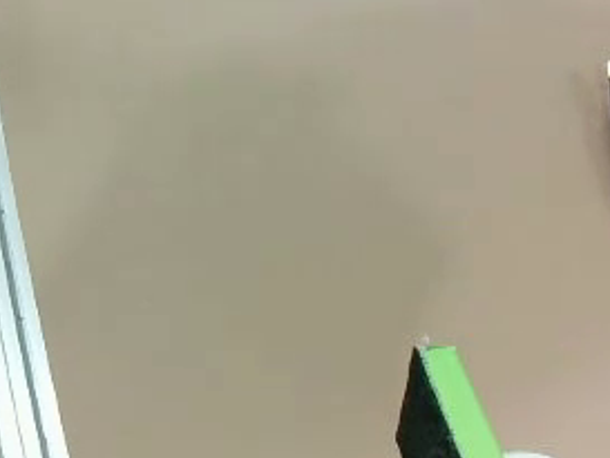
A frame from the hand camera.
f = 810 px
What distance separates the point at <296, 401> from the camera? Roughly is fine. ~404 millimeters.
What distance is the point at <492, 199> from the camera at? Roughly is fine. ~482 millimeters.
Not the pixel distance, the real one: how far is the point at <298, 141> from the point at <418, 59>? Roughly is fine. ~110 millimeters.
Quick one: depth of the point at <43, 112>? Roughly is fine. ~451 millimeters.
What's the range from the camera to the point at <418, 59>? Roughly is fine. ~522 millimeters.
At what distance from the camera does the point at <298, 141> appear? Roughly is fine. ~475 millimeters.
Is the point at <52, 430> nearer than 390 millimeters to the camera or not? No.
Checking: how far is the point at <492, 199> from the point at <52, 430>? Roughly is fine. ~321 millimeters.
